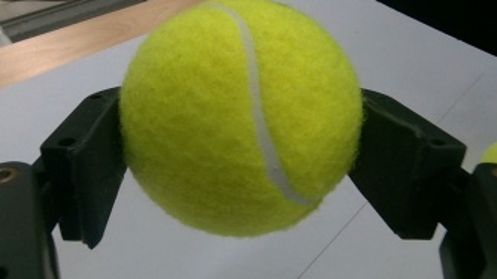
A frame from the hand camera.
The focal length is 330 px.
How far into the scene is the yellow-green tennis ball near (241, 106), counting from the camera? 5.9 cm.
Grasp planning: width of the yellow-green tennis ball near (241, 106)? 5.3 cm.
